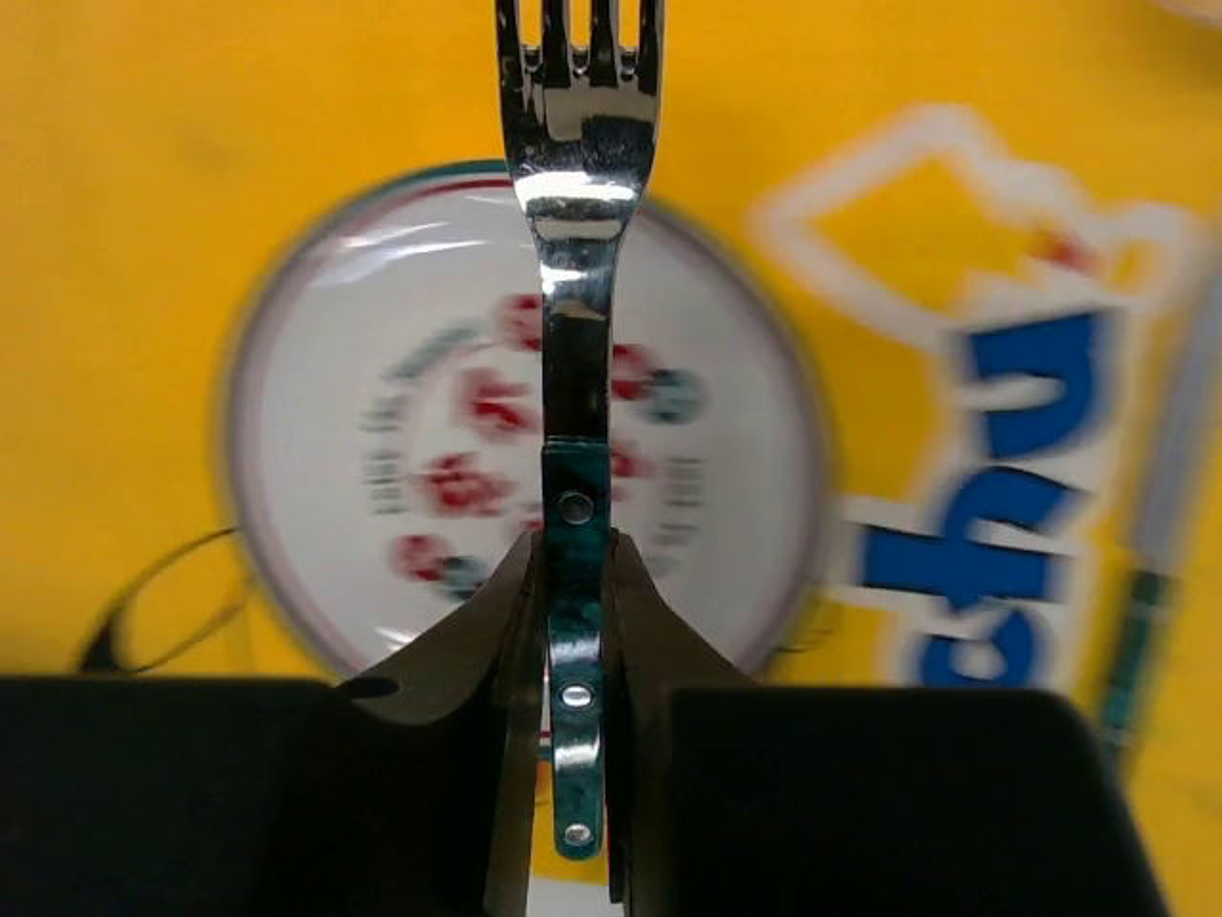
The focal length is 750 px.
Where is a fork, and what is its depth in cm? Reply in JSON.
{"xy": [579, 106], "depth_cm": 11.0}
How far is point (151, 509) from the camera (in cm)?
28.1
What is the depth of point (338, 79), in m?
0.224
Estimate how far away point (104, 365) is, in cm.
26.5
